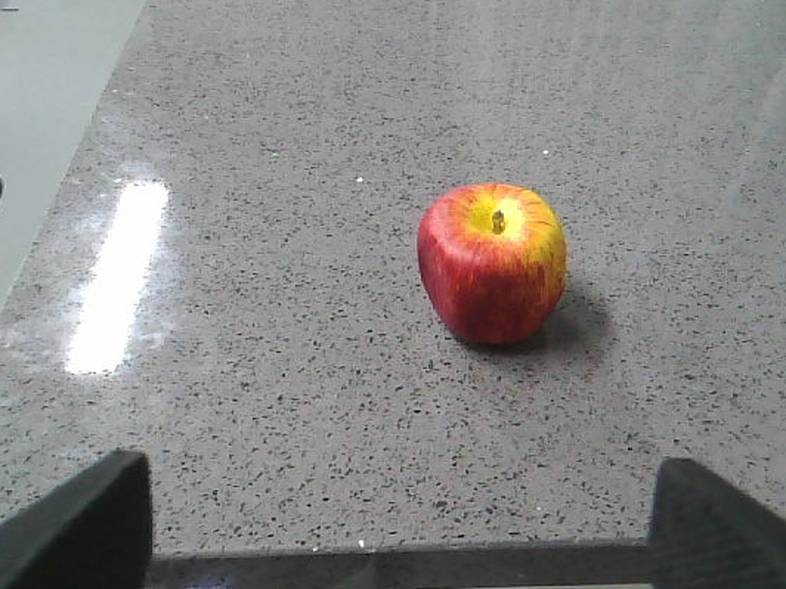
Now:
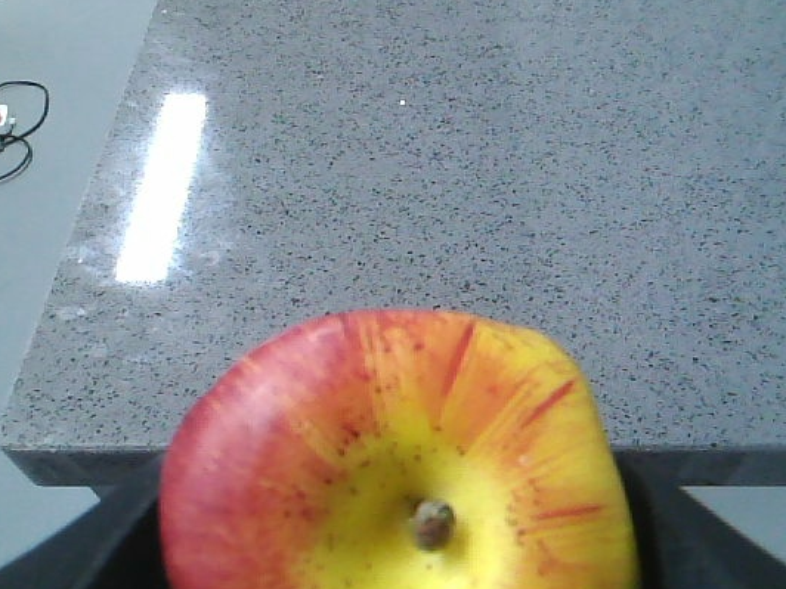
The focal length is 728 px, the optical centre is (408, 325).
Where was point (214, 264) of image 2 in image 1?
[156, 347]
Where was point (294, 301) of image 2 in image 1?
[244, 386]
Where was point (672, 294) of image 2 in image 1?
[647, 372]
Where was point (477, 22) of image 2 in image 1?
[435, 103]
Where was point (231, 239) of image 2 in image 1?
[175, 320]
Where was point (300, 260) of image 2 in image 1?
[251, 341]
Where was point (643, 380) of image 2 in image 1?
[623, 465]
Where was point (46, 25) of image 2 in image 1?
[3, 115]
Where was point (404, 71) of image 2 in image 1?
[361, 149]
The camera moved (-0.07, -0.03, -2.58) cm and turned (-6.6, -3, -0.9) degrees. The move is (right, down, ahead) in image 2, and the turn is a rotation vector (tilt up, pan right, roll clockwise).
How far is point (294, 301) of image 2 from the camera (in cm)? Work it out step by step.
Same point in image 1: (244, 386)
Lens distortion: small
With the camera's turn undone = (244, 386) rotated by (6.6, 3, 0.9) degrees = (284, 300)
Shift in x = 284 - 294 = -10 px
Pixels from centre = 284 - 408 = -124 px
Depth = (focal length * move right - pixels from centre * move ahead) / shift = (728 * (-0.07) - (-124) * (-2.58)) / (-10) = (-50.96 - 319.92) / (-10) = -370.88 / (-10) = 37.1 cm
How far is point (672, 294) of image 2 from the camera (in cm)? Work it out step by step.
Same point in image 1: (647, 372)
Lens distortion: small
With the camera's turn undone = (647, 372) rotated by (6.6, 3, 0.9) degrees = (690, 292)
Shift in x = 690 - 672 = 18 px
Pixels from centre = 690 - 408 = 282 px
Depth = (focal length * move right - pixels from centre * move ahead) / shift = (728 * (-0.07) - 282 * (-2.58)) / 18 = (-50.96 - (-727.56)) / 18 = 676.6 / 18 = 37.6 cm
